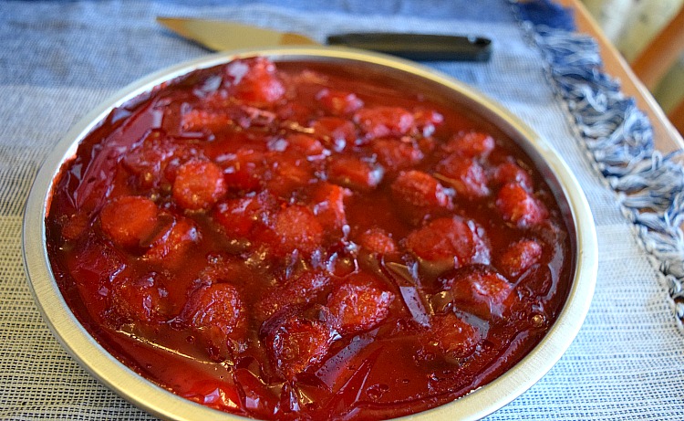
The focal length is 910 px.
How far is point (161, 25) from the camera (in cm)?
56.3
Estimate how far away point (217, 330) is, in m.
0.369
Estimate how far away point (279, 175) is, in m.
0.427
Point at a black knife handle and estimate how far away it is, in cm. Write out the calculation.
Position in the image: (419, 45)
Endpoints: (327, 39), (490, 50)
Apparent size = √((490 - 327)² + (50 - 39)²) = 163 px
True size ≈ 9.7 cm
Distance = focal length · true size / apparent size = 910 · 9.7 / 163 = 54.2 cm
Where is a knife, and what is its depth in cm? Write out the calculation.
Position in the image: (351, 39)
Endpoints: (157, 20), (491, 50)
Apparent size = √((491 - 157)² + (50 - 20)²) = 335 px
True size ≈ 19.9 cm
Distance = focal length · true size / apparent size = 910 · 19.9 / 335 = 54.1 cm
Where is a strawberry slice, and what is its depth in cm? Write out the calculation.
Position in the image: (450, 242)
Endpoints: (406, 238), (488, 247)
Apparent size = √((488 - 406)² + (247 - 238)²) = 82 px
True size ≈ 3.7 cm
Distance = focal length · true size / apparent size = 910 · 3.7 / 82 = 41.1 cm
